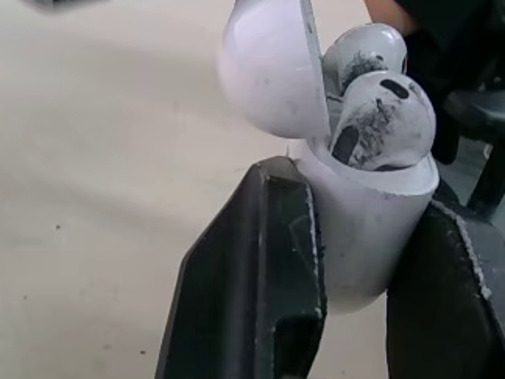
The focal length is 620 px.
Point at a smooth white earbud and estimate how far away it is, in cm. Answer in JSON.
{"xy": [384, 133], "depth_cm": 7.7}
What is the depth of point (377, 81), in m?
0.08
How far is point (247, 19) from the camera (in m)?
0.07
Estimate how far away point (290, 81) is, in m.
0.07
